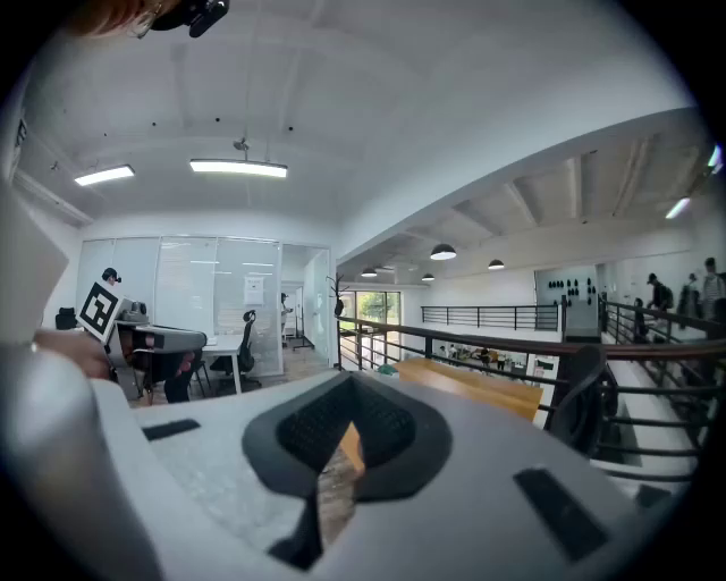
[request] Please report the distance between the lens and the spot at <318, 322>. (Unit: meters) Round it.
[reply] About 3.64 m.
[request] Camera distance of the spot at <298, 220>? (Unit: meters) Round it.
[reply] 2.98 m, roughly.
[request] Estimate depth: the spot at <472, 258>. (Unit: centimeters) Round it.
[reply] Looks like 593 cm.
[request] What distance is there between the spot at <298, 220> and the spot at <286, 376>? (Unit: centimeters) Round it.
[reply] I get 279 cm.
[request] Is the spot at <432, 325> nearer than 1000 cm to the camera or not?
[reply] yes
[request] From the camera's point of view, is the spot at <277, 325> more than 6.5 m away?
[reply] no
